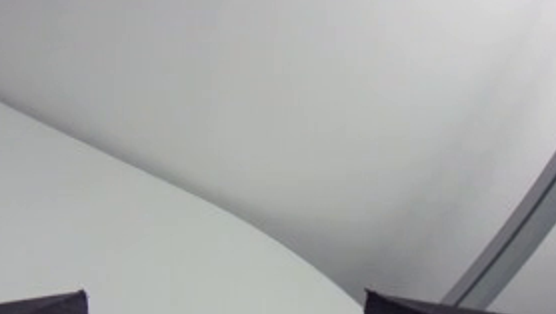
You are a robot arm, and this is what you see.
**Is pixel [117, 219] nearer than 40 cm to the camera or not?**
no

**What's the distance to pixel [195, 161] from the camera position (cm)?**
about 78.6 cm

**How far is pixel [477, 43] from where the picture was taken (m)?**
about 0.753 m

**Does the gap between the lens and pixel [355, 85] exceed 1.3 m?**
no

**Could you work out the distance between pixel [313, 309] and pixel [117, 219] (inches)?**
about 12.7 in

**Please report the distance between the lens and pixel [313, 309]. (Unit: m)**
about 0.671 m

